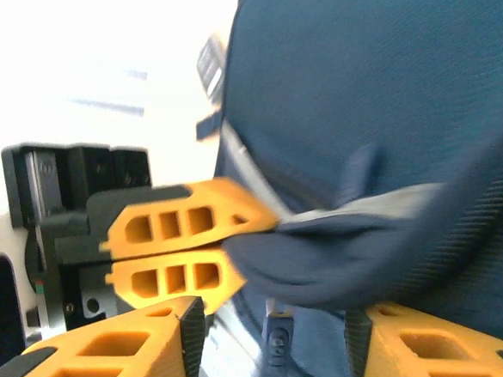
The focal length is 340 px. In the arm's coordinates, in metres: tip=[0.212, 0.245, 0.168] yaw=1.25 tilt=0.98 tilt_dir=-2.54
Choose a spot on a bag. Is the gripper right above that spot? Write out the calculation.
Bag: at (387, 108)
Where the gripper would land: (486, 257)
Gap right in the picture ≈ 0.002 m
Gap up in the picture ≈ 0.067 m
Picture right, in the arm's axes = (cos(yaw), sin(yaw)) = (cos(1.25), sin(1.25)) = (0.315, 0.949)
Picture up, in the arm's axes = (-sin(yaw), cos(yaw)) = (-0.949, 0.315)
Move = gap right × picture right + gap up × picture up = 0.002 × (0.315, 0.949) + 0.067 × (-0.949, 0.315) = (-0.063, 0.023) m
New position = tip + move = (0.212, 0.245) + (-0.063, 0.023) = (0.149, 0.268) m
Length of the move = √((-0.063)² + 0.023²) = 0.067 m
Lined up (within 0.02 m)? 0.067 ≥ 0.02, so no
